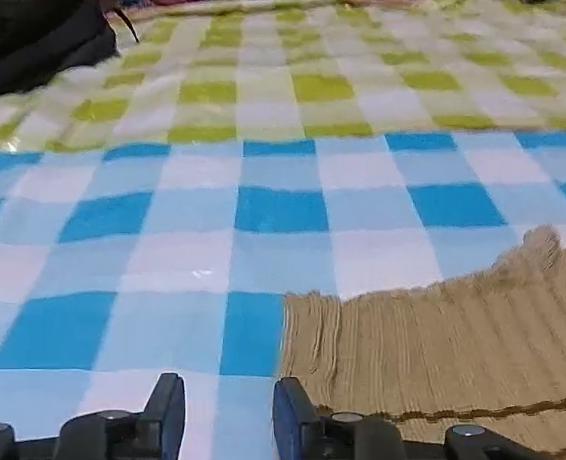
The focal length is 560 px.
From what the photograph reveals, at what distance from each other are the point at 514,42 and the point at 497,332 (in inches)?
24.54

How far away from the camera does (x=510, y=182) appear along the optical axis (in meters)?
0.373

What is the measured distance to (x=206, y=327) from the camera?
0.254 metres

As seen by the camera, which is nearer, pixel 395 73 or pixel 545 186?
pixel 545 186

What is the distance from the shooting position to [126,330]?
251mm

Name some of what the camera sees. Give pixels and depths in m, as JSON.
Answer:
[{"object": "blue-checked bed cover", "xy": [110, 262], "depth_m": 0.300}]

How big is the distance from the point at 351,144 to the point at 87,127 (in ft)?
0.786

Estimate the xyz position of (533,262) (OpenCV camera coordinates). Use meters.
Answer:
(0.125, 0.014, 0.259)

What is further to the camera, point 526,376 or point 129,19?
point 129,19

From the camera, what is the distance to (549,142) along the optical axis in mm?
430

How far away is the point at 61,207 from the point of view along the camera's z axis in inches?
14.14

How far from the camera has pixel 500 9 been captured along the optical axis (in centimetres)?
91.7

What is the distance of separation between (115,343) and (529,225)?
24.9 cm

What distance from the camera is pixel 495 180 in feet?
1.228

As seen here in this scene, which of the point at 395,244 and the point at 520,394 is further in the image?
the point at 395,244

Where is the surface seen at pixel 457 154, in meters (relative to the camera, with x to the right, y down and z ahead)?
(0.132, -0.058, 0.409)

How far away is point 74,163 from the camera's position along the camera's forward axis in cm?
42.0

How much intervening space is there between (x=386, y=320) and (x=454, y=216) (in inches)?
5.12
